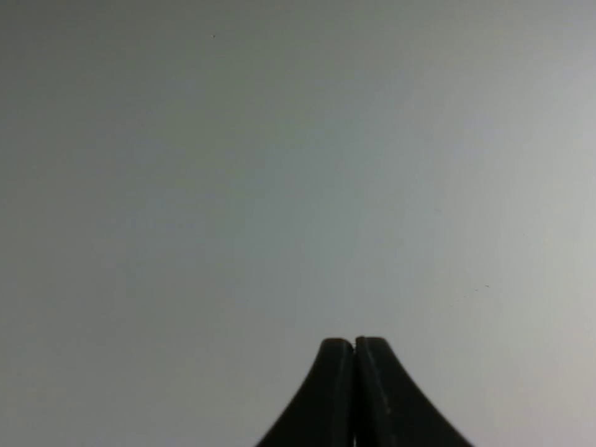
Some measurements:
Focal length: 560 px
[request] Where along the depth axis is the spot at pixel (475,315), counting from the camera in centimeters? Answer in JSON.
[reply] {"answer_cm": 33.7}
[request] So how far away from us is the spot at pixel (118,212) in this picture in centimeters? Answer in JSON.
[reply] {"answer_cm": 34.7}
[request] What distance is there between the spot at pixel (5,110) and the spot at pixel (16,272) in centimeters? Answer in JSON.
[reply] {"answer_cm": 10.2}
